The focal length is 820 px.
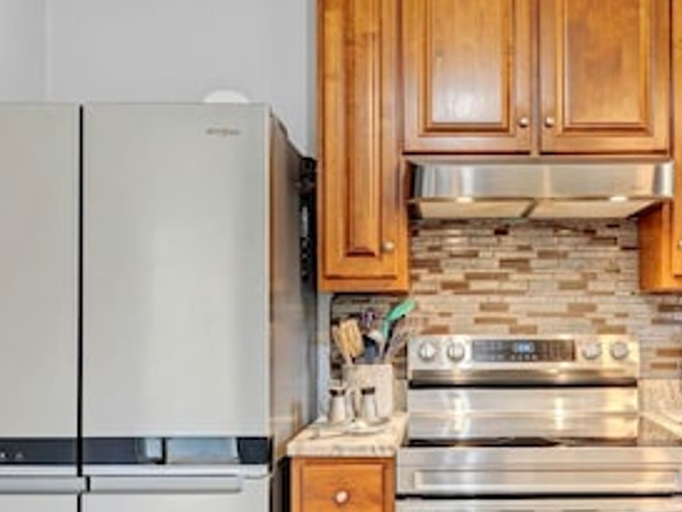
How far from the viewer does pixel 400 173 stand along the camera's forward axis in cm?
247

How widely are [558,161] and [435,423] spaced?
947 millimetres

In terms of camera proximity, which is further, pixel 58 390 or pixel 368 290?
pixel 368 290

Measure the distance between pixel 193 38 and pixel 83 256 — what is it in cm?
115

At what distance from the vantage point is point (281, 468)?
2146mm

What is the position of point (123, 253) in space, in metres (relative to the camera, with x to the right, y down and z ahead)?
(-0.53, 0.00, 2.11)

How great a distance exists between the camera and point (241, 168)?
2105 millimetres

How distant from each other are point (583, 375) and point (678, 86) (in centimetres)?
97

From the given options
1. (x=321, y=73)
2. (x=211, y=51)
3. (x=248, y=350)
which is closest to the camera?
(x=248, y=350)

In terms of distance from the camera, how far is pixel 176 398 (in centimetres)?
207

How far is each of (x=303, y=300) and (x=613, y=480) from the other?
109cm

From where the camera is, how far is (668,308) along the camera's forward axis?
269 cm

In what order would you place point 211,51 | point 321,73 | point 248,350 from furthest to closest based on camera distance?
point 211,51 > point 321,73 > point 248,350

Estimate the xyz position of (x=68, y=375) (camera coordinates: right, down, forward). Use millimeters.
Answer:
(-664, 303, 2098)

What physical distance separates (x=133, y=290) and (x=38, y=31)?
134 cm

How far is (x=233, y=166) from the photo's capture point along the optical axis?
6.92 ft

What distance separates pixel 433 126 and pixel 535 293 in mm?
706

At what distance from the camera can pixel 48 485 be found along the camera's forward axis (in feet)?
6.85

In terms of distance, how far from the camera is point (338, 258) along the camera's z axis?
8.13 feet

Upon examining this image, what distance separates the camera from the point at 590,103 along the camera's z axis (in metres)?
2.41

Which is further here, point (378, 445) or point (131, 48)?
point (131, 48)

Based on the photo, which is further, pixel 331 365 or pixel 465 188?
pixel 331 365

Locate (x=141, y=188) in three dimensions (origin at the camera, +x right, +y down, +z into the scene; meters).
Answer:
(-0.49, -0.16, 2.12)
